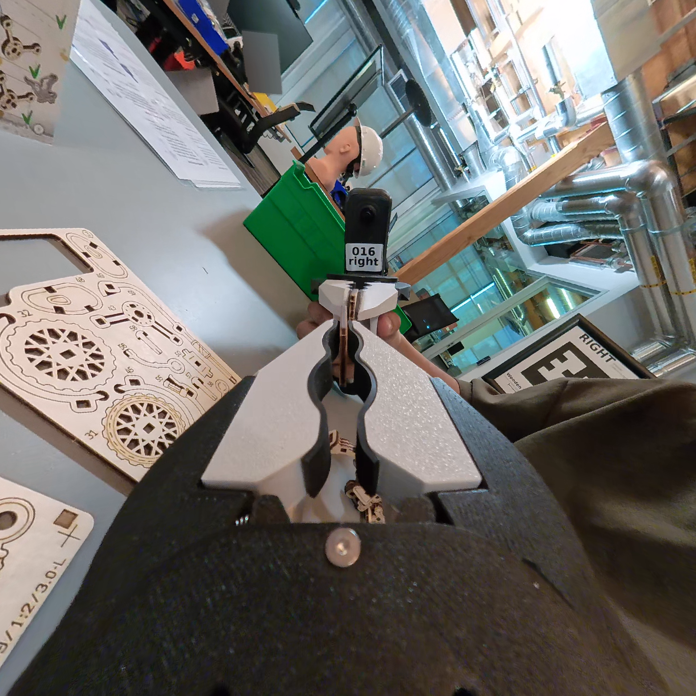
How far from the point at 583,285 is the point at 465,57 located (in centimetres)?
308.5

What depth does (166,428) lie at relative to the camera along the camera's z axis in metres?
0.131

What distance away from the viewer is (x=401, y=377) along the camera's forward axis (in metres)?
0.095

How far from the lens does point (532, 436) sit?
0.344m

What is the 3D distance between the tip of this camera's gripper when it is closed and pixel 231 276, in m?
0.171

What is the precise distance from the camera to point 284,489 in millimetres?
66

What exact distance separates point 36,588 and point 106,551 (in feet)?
0.164

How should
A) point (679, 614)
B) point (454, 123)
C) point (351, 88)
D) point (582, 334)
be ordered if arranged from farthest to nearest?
point (454, 123) → point (351, 88) → point (582, 334) → point (679, 614)

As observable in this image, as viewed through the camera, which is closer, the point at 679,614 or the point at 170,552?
the point at 170,552

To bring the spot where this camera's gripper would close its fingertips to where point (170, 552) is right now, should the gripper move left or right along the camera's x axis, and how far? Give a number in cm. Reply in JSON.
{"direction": "left", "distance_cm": 3.2}

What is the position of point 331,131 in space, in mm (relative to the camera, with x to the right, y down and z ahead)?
(-61, -821, 1105)

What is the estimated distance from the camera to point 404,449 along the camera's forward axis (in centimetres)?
7.2

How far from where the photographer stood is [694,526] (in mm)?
226

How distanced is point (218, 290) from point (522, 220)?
432.5 cm

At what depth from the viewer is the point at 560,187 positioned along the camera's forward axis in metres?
2.604

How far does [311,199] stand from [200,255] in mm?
180

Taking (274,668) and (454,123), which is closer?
(274,668)

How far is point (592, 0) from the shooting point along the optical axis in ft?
5.497

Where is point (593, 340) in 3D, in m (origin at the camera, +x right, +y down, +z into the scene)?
(0.647, -0.019, 0.771)

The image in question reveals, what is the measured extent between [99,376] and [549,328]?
3.444 metres

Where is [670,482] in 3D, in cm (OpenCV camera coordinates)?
(28.4, 11.8, 25.7)

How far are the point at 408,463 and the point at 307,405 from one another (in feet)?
0.104

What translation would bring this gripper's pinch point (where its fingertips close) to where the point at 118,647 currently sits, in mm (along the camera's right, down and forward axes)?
(-31, 55, -113)

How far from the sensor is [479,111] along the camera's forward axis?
3.654 metres

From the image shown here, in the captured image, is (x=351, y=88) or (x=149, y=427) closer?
(x=149, y=427)

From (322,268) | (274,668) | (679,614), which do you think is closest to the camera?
(274,668)

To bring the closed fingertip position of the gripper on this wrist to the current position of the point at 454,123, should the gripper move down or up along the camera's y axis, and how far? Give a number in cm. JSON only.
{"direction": "up", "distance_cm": 333.0}
